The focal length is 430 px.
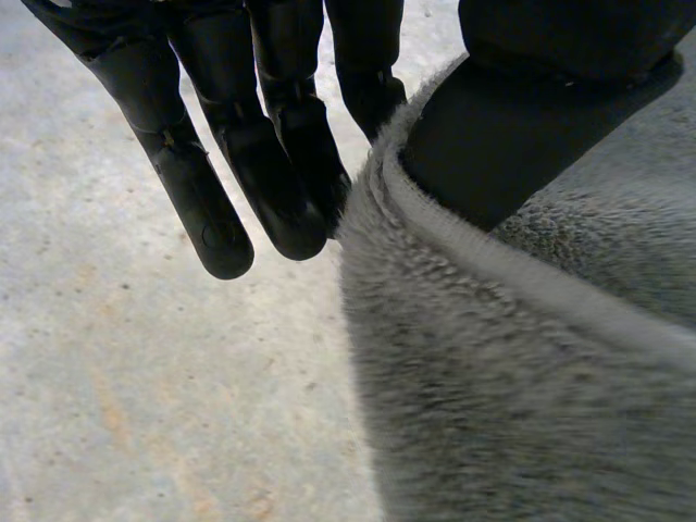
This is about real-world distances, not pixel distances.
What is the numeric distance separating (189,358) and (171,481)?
0.456 feet

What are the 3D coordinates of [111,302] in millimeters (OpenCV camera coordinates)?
(-318, 51, 567)

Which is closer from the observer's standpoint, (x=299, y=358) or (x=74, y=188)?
(x=299, y=358)

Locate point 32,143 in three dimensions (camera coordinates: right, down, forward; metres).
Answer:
(-0.519, -0.199, 0.692)

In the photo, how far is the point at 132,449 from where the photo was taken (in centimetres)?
48.6

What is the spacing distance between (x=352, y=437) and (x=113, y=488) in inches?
10.65

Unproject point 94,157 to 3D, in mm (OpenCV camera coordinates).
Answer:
(-409, -173, 679)

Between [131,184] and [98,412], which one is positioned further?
[131,184]

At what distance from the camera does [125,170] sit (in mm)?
667

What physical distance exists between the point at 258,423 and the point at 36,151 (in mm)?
574

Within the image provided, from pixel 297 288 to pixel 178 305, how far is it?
15.8cm

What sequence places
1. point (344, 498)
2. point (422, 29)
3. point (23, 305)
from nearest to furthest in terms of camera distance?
point (344, 498), point (23, 305), point (422, 29)

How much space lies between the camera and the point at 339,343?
0.546 metres

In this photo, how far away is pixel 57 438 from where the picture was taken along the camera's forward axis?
19.30 inches

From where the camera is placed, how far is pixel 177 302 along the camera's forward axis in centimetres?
56.7

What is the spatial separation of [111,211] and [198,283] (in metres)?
0.189

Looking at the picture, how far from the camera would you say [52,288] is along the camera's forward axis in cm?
57.5

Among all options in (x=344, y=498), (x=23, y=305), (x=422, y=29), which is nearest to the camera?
(x=344, y=498)

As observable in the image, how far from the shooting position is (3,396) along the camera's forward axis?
511mm

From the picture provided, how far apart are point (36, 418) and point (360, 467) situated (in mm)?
386

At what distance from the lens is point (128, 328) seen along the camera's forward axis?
1.808 ft

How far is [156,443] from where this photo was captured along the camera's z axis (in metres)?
0.489

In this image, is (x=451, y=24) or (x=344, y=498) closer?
(x=344, y=498)
